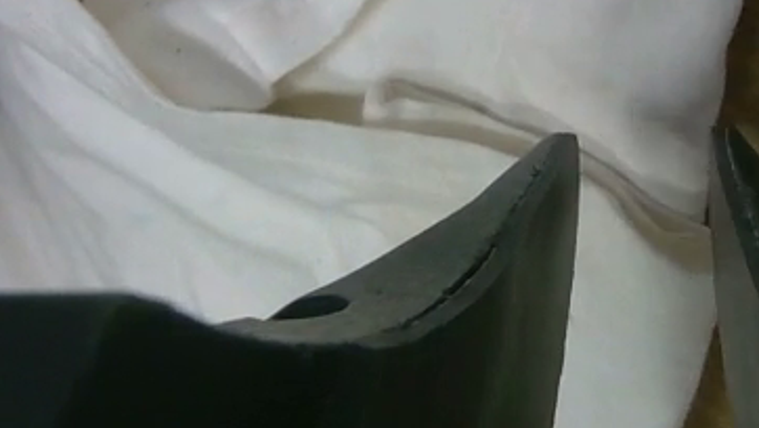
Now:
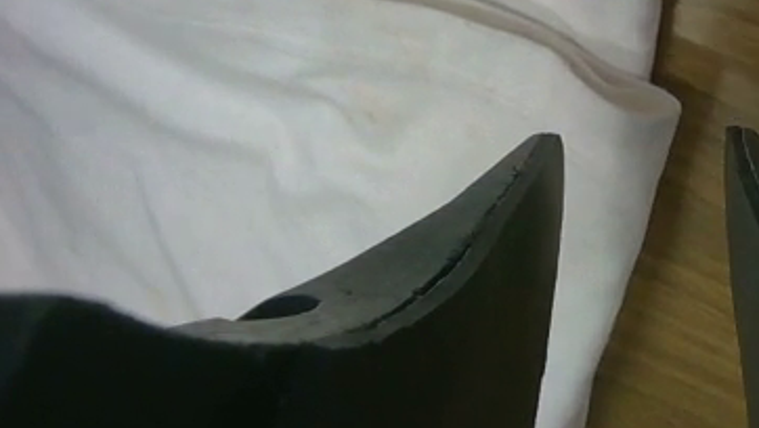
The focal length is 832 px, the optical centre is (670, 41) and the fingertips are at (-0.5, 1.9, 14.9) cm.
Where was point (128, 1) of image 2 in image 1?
[171, 120]
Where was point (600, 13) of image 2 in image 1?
[652, 151]
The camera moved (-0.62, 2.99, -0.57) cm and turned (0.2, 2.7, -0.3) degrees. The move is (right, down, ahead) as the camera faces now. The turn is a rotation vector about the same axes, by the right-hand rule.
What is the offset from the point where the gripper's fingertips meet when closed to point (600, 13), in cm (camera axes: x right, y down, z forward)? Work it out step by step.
Same point in image 1: (652, 151)
Lens distortion: small
With the camera's turn undone = (652, 151) rotated by (-0.2, -2.7, 0.3) degrees = (612, 154)
Parallax in y = 154 - 13 = 141 px
Pixels from centre = 154 - 41 = 113 px
Depth = (focal length · move down - pixels from centre · move ahead) / parallax = (832 · 2.99 - 113 · (-0.57)) / 141 = (2487.68 - (-64.41)) / 141 = 2552.09 / 141 = 18.1 cm
Right of the camera = (x - centre x) · depth / focal length = (600 - 670) · 18.1 / 832 = -1.5 cm
Down from the camera = (y - centre y) · depth / focal length = (13 - 41) · 18.1 / 832 = -0.6 cm
From the fingertips = (right, down, depth) - fingertips = (-1.5, -0.6, 18.1) - (-0.5, 1.9, 14.9) = (-1.0, -2.5, 3.2) cm
Between the fingers? no
